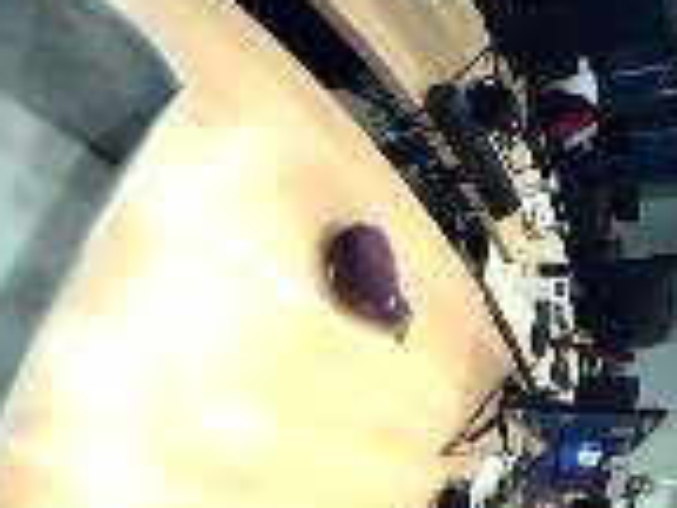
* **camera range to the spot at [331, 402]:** 45.8 cm
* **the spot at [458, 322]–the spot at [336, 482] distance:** 40.4 cm
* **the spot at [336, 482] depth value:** 46.6 cm
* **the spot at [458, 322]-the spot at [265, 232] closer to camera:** the spot at [265, 232]
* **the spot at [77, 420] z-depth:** 23.2 cm
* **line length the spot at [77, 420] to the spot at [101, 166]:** 23.0 cm
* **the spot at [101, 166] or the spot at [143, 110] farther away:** the spot at [101, 166]
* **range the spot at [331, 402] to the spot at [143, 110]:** 41.2 cm
